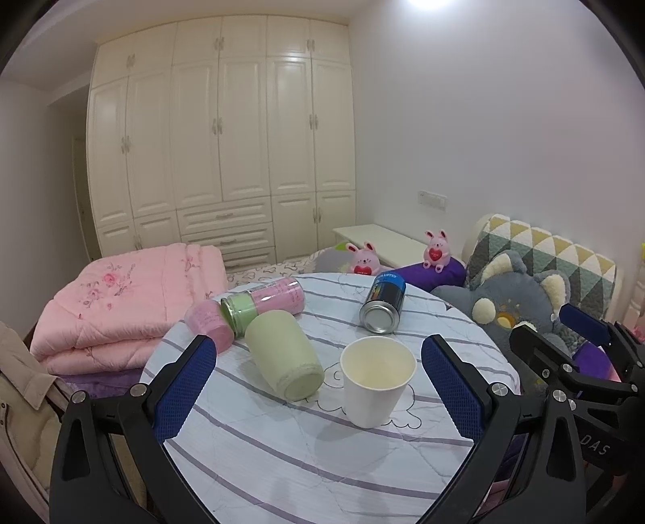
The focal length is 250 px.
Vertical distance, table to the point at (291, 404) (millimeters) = 0
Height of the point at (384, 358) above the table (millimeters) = 58
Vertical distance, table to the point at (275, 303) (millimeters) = 45
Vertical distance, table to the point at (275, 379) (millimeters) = 39
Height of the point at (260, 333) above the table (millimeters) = 61
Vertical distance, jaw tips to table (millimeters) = 168
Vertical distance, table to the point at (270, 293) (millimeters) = 59
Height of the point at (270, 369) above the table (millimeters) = 44
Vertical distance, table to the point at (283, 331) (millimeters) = 64
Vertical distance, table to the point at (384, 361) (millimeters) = 54
